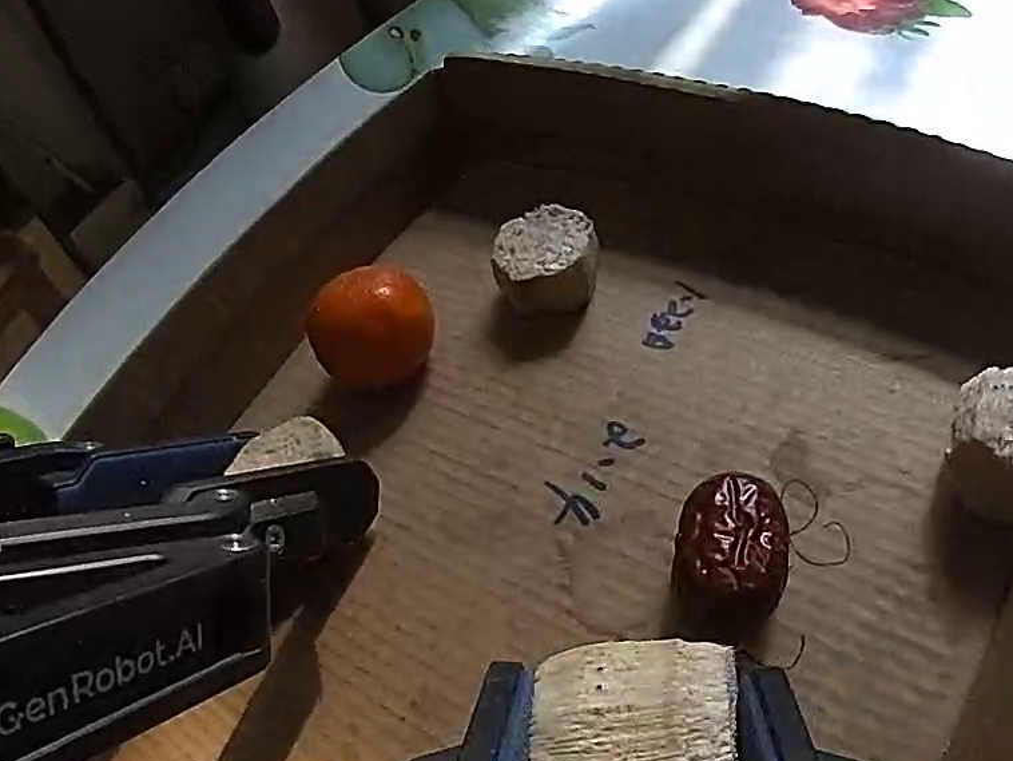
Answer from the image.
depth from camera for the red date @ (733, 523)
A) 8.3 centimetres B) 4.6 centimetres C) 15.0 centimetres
C) 15.0 centimetres
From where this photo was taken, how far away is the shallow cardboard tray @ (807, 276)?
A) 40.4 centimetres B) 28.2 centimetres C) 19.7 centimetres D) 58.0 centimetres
C) 19.7 centimetres
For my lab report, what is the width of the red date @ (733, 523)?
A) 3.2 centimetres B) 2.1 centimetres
B) 2.1 centimetres
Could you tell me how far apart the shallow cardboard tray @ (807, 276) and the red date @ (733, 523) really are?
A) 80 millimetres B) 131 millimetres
A) 80 millimetres
